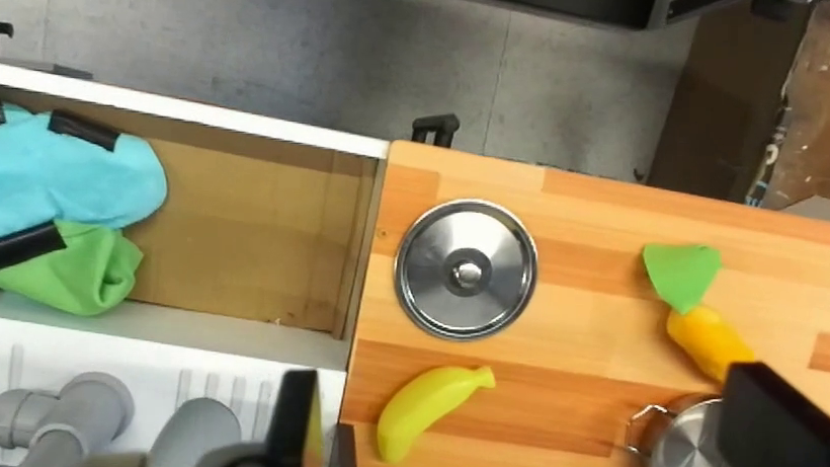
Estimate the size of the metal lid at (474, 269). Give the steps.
Physical size ~ 9.6 cm
Endpoints: (395, 269), (535, 269)
Size in pixels = 535 - 395 = 140 px
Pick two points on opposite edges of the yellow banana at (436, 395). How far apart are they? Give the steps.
Physical size ~ 7.9 cm
Endpoints: (378, 442), (469, 370)
Size in pixels = sqrt((469 - 378)**2 + (442 - 370)**2) = 116 px
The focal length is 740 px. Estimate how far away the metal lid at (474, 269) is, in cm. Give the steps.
Distance = focal length * physical size / size in pixels = 740 * 9.6 / 140 = 50.7 cm
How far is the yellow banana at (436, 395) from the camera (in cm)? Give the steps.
Distance = focal length * physical size / size in pixels = 740 * 7.9 / 116 = 50.4 cm
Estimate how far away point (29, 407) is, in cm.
45.8
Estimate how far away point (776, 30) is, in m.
0.843
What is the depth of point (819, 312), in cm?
53.3
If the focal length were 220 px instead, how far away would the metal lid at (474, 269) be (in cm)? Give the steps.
Distance = focal length * physical size / size in pixels = 220 * 9.6 / 140 = 15.1 cm
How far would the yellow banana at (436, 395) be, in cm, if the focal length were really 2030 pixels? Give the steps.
Distance = focal length * physical size / size in pixels = 2030 * 7.9 / 116 = 138.2 cm
